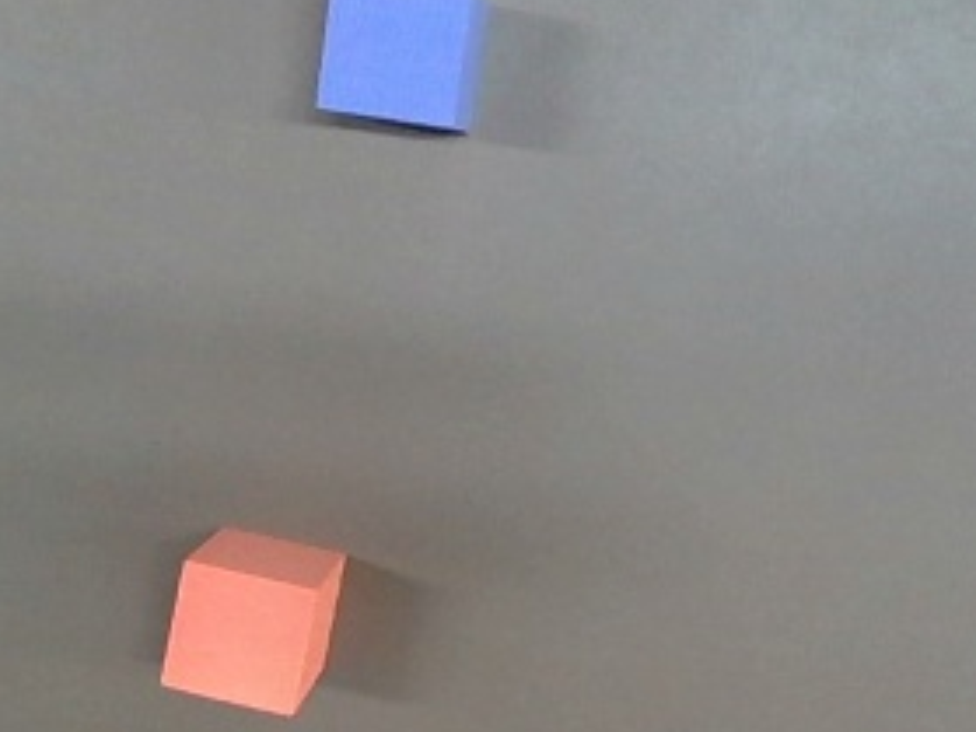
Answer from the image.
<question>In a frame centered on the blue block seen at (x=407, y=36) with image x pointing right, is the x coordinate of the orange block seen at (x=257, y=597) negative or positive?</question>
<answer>Negative</answer>
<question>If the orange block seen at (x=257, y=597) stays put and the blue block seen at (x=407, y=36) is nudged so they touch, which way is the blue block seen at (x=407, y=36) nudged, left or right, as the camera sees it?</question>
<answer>Left</answer>
